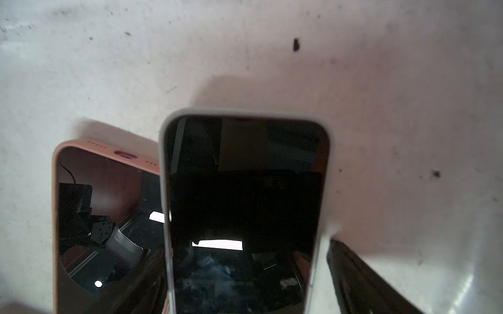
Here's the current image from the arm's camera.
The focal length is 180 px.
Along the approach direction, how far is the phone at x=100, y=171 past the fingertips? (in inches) 0.8 in
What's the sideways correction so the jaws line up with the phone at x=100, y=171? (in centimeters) Left 8.3 cm
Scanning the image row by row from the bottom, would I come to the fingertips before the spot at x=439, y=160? Yes
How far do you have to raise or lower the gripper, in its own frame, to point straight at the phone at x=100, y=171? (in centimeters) Up 3.7 cm
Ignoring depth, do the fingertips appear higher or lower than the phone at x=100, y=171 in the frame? Lower
